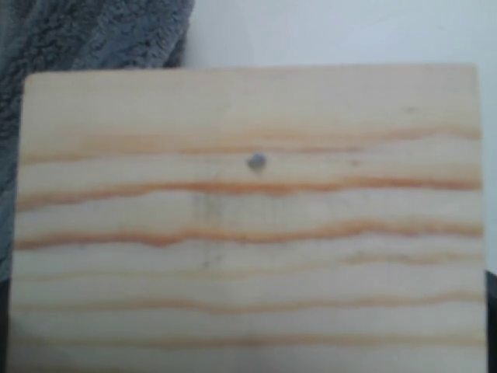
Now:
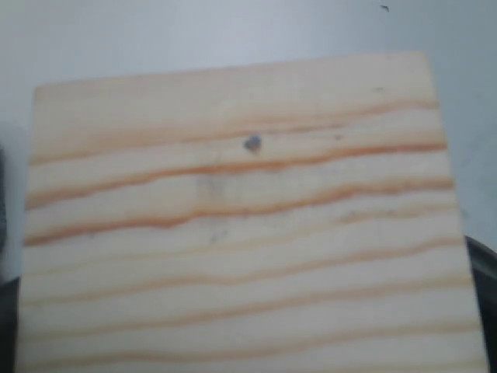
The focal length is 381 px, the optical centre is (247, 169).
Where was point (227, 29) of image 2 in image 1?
out of view
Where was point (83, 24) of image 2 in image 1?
out of view
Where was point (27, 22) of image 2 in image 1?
out of view
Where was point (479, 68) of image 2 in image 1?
out of view
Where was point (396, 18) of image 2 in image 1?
out of view
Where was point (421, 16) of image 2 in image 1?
out of view
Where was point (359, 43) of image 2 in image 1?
out of view
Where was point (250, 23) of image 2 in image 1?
out of view
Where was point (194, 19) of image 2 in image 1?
out of view
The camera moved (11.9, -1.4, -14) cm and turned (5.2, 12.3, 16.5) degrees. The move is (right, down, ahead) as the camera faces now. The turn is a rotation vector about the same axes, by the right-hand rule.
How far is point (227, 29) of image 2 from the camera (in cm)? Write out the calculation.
In image 1: out of view, so can't triangulate
Depth ≈ 31.2 cm
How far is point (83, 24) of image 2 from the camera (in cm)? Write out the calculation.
In image 1: out of view, so can't triangulate
Depth ≈ 31.0 cm
